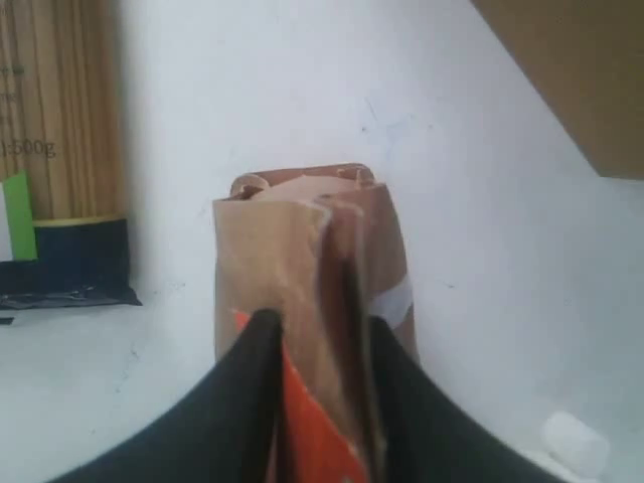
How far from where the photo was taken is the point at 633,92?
0.180 metres

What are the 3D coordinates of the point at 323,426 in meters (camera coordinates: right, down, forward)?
(0.000, 0.037, 0.090)

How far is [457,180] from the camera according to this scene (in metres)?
0.243

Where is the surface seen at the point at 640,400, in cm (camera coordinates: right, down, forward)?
(17.6, 9.9, 27.5)

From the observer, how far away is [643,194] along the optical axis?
0.257 meters

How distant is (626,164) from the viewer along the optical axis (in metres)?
0.222

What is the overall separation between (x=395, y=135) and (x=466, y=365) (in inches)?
4.90

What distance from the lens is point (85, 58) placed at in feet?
0.647

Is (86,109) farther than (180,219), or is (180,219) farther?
(180,219)

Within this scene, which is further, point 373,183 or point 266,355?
point 373,183

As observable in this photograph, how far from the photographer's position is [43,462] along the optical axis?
0.237 metres

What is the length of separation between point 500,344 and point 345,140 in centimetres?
13.3

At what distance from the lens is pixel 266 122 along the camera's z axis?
0.226 m

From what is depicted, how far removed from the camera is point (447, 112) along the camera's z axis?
237 millimetres

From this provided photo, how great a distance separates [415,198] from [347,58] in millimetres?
73

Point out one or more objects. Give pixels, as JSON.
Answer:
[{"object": "pouch", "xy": [302, 242]}]

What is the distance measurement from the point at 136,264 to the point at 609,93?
210 millimetres
